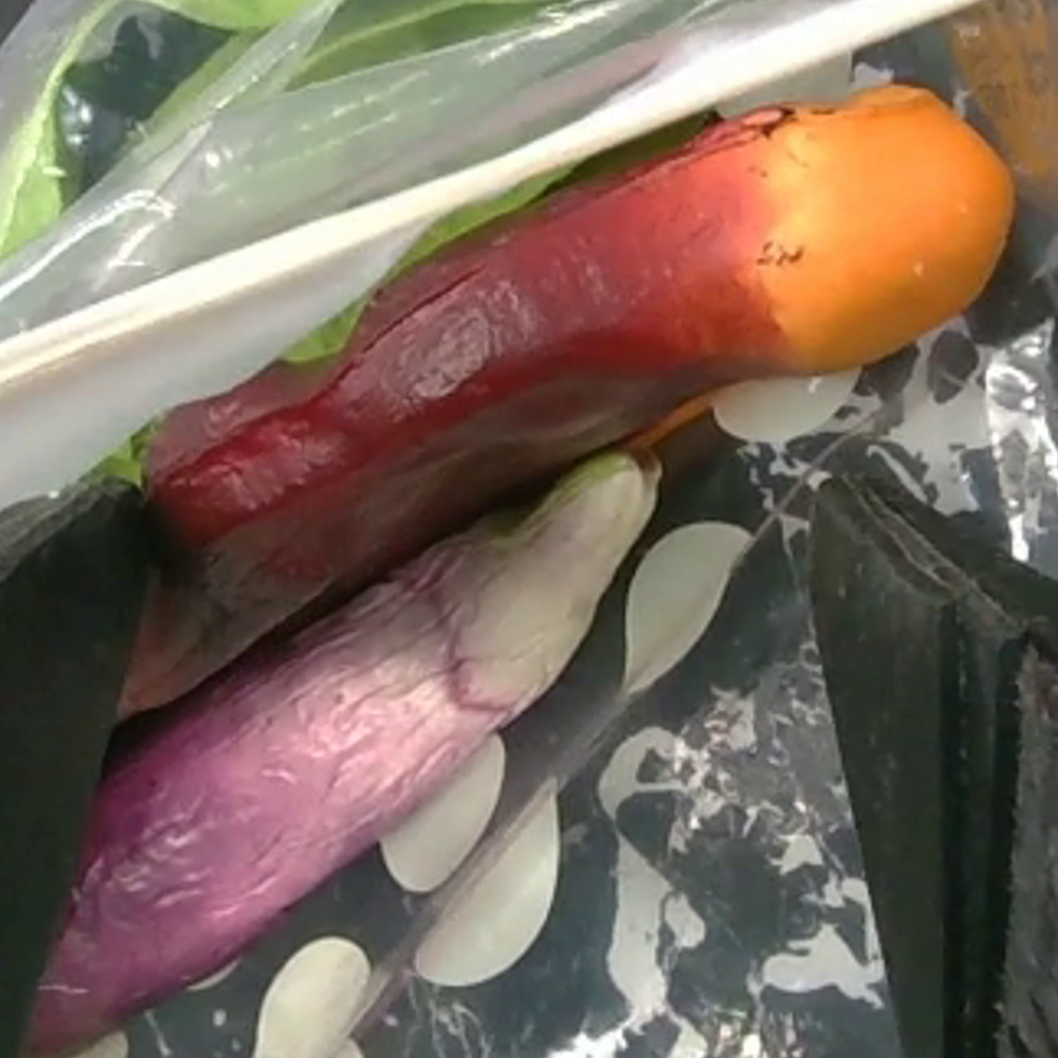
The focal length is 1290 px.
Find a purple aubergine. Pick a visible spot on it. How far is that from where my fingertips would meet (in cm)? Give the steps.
Where the fingertips would meet: at (479, 501), depth ≈ 14.9 cm
Purple aubergine: at (325, 735), depth ≈ 15.9 cm
Forward = object depth − fingertip depth = 15.9 − 14.9 = 1.0 cm
Right of the fingertips ≈ -2.0 cm
Down from the fingertips ≈ 3.0 cm
Straight-line distance = √(forward² + right² + down²) = √(1.0² + (-2.0)² + 3.0²) = 3.7 cm
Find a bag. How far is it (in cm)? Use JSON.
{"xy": [637, 892], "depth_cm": 21.1}
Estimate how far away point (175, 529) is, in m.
0.146
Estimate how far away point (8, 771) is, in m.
0.094
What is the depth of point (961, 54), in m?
0.177
